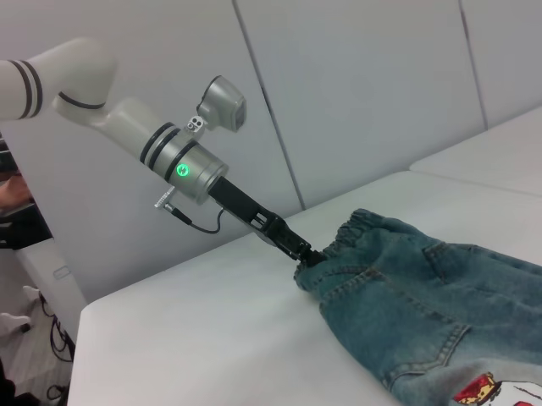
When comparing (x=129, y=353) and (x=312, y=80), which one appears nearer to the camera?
(x=129, y=353)

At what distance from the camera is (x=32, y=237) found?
4.903 feet

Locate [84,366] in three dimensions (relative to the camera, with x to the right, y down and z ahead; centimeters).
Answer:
(-22.2, 18.8, 59.8)

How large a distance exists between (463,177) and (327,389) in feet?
1.55

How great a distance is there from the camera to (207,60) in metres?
0.77

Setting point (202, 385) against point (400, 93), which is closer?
point (202, 385)

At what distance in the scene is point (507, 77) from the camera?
933 mm

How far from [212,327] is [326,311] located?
0.16 metres

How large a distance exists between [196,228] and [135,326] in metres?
0.22

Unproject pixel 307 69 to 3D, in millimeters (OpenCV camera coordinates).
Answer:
(50, -216, 824)

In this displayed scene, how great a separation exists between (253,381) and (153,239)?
0.43 m

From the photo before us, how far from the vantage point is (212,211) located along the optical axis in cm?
84.9

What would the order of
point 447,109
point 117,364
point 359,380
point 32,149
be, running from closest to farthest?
1. point 359,380
2. point 117,364
3. point 32,149
4. point 447,109

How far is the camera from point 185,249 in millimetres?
853

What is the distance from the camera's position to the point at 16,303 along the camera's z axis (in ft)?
9.69

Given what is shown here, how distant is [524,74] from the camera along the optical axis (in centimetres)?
94.3

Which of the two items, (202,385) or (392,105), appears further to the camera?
(392,105)

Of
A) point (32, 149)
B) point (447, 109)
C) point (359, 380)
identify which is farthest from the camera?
point (447, 109)

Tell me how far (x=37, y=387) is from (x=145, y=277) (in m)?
1.42

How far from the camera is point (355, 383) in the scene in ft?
1.33

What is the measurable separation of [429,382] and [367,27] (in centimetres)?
62.9

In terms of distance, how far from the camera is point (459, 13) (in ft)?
2.86

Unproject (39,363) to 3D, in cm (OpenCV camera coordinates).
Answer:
(-98.8, 66.3, 215.8)
